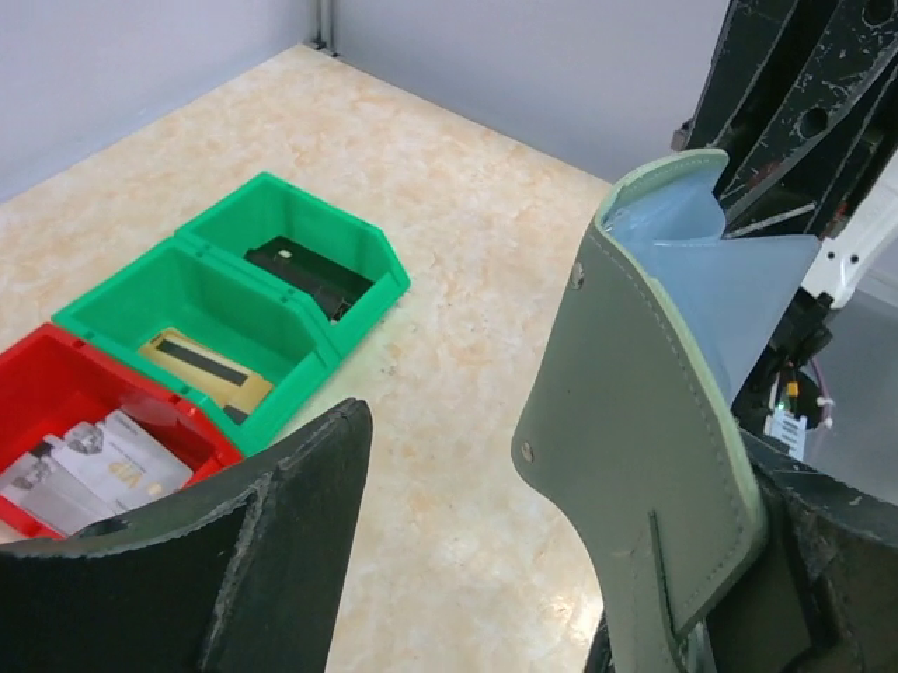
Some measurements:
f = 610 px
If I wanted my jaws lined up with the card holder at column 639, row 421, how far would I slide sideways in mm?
right: 24
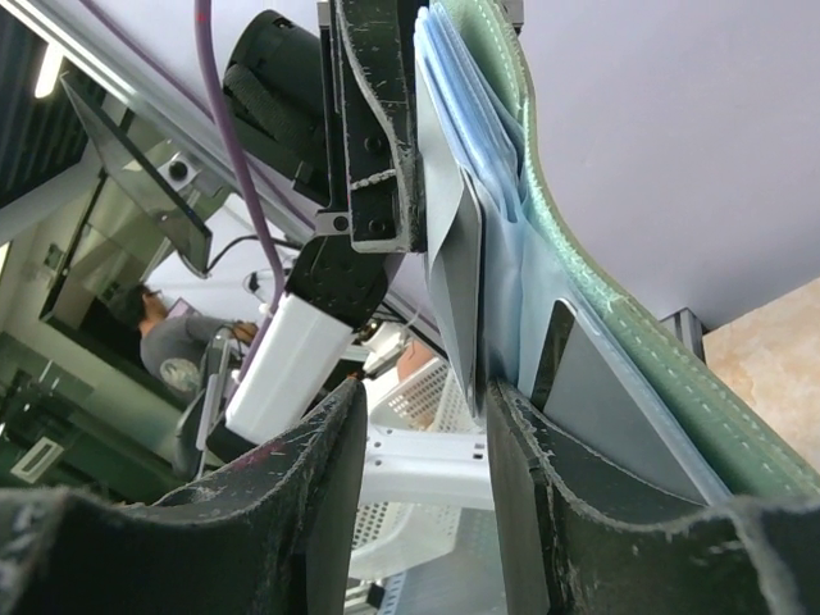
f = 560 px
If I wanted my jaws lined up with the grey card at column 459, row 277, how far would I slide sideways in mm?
right: 8
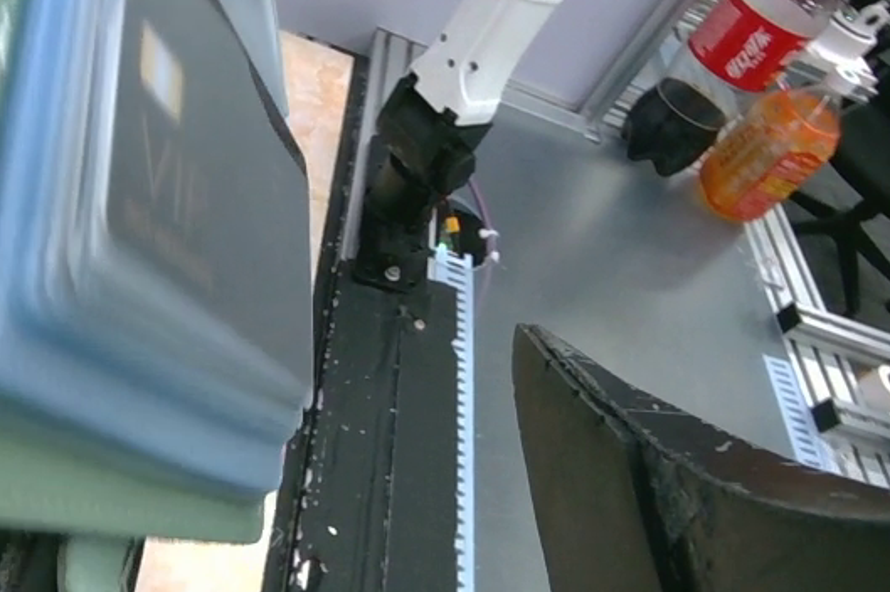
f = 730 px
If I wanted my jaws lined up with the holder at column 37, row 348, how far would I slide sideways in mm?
left: 25
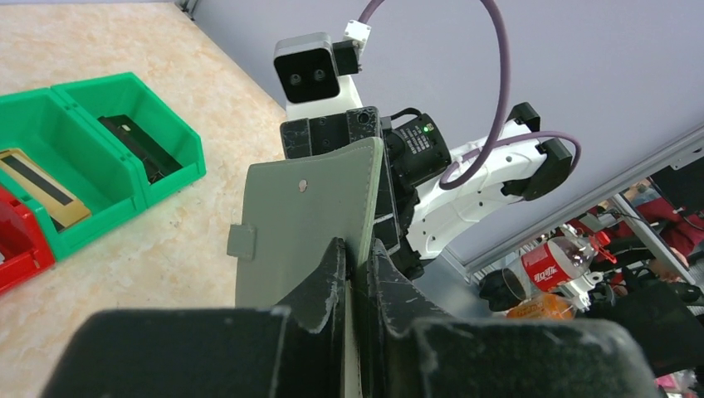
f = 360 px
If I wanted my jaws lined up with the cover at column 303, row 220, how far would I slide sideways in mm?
left: 25
